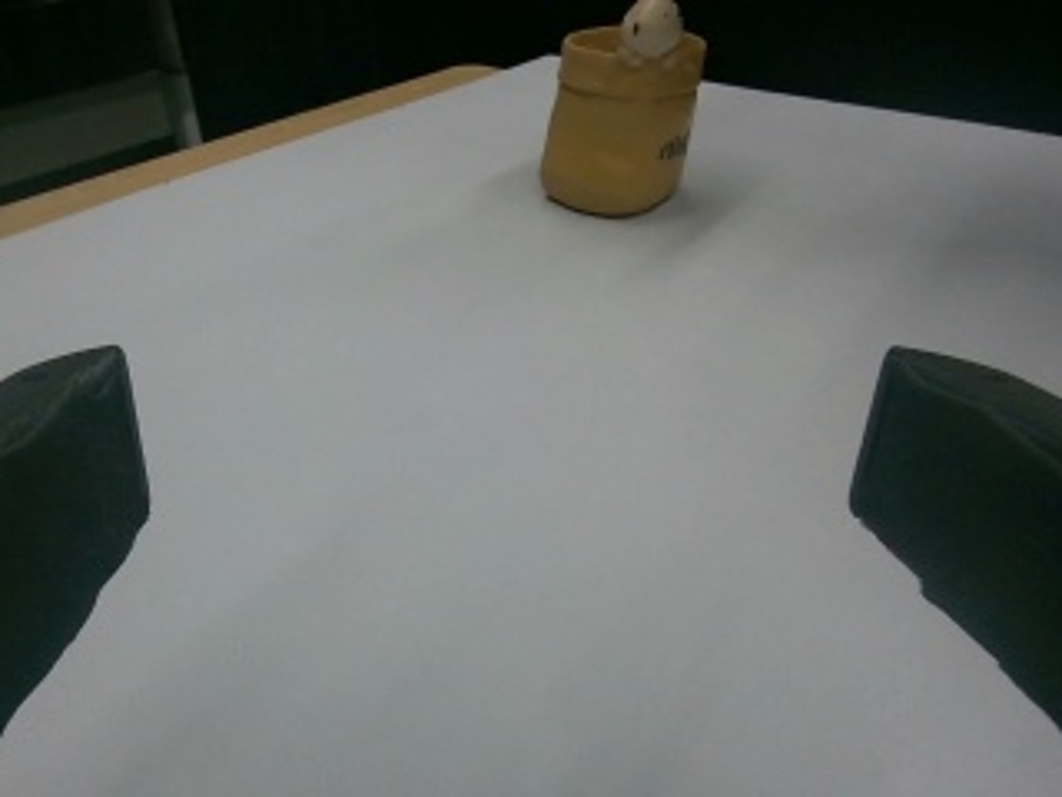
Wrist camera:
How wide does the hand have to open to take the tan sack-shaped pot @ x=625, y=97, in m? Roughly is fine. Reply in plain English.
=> The width across the tan sack-shaped pot @ x=625, y=97 works out to 0.07 m.
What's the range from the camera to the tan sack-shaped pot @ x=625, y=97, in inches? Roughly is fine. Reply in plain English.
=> The tan sack-shaped pot @ x=625, y=97 is at a depth of 14 in.
